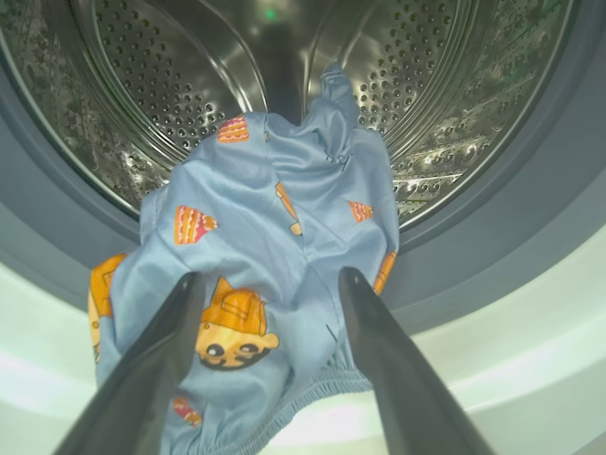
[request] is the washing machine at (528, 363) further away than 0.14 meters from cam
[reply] Yes
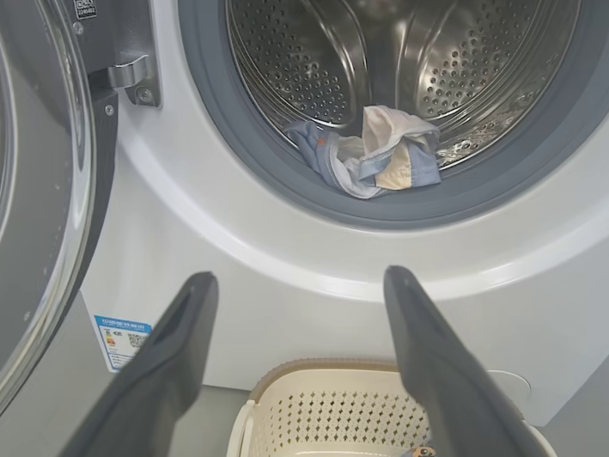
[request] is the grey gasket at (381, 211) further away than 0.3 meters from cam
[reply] Yes
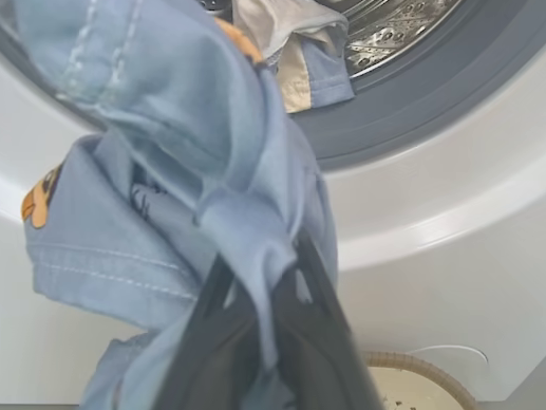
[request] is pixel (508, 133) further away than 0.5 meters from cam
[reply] No
